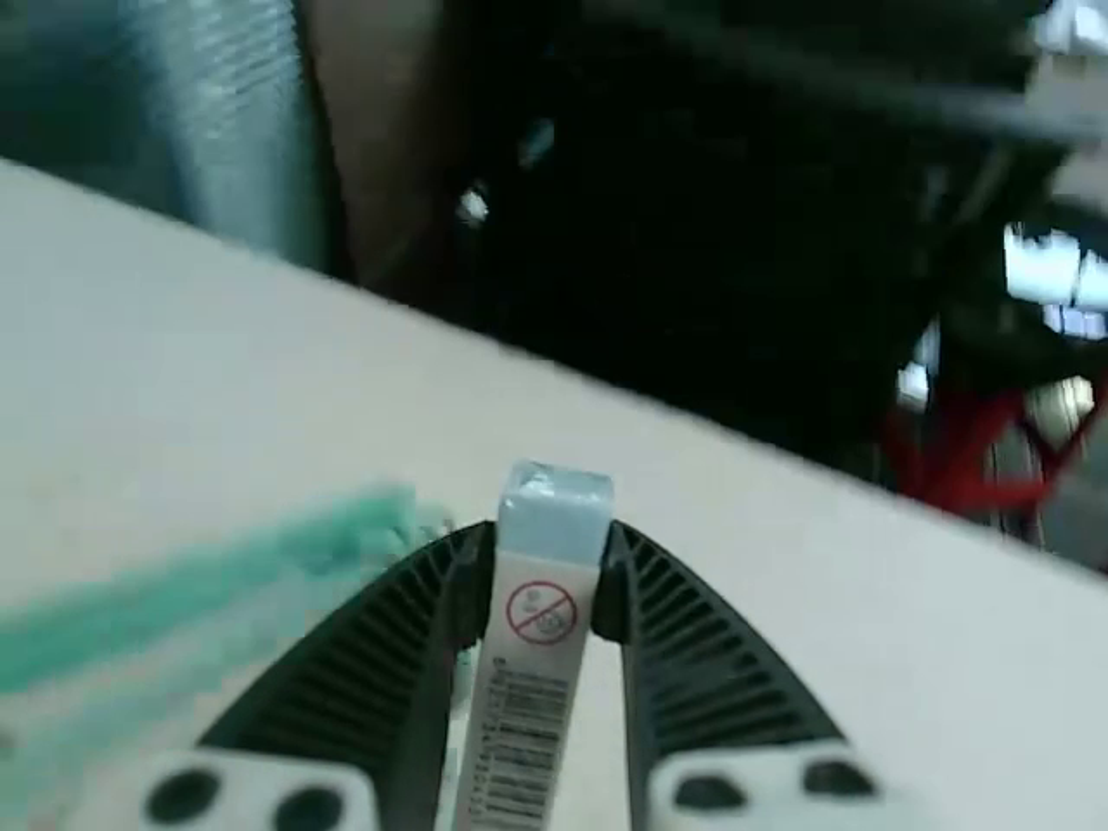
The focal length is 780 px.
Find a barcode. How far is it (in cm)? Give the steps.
Location: (525, 717)
Opposite edges: (484, 746), (555, 758)
Apparent size = √((555 - 484)² + (758 - 746)²) = 72 px
Physical size ≈ 1.3 cm
Distance = focal length × physical size / apparent size = 780 × 1.3 / 72 = 14.1 cm
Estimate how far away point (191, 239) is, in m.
0.559
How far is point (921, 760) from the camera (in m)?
0.399
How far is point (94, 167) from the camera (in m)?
0.935
